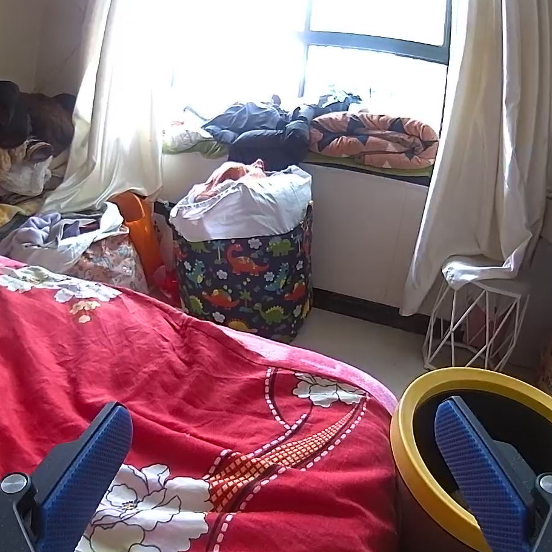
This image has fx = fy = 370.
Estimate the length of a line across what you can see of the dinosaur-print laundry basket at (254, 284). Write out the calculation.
Actual size ≈ 50.8 cm
Edge pixels: (177, 272), (311, 272)
Size in pixels = 311 − 177 = 134 px
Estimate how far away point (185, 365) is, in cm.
40.5
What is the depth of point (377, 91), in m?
1.869
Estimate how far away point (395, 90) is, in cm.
182.5
